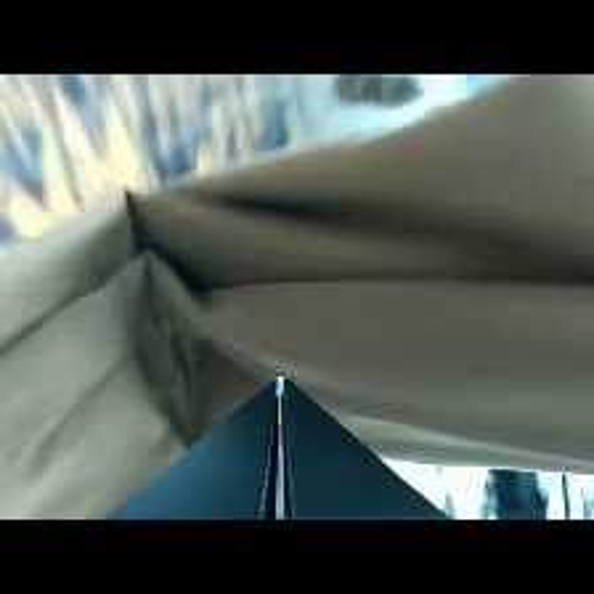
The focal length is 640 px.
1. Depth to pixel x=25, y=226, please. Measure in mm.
297 millimeters
